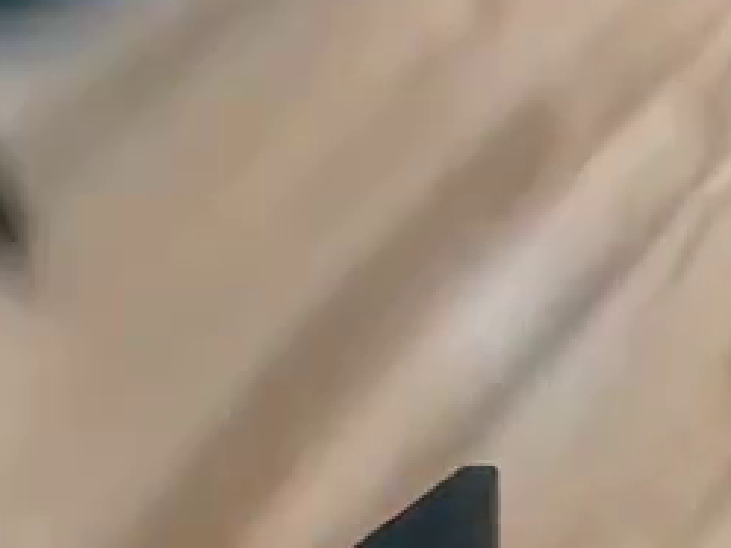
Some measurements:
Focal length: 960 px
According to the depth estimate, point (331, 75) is 0.409 metres from the camera.
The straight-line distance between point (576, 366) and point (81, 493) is 0.195 metres.
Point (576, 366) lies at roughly 0.394 metres from the camera.
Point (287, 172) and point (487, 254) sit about 0.087 metres from each other.
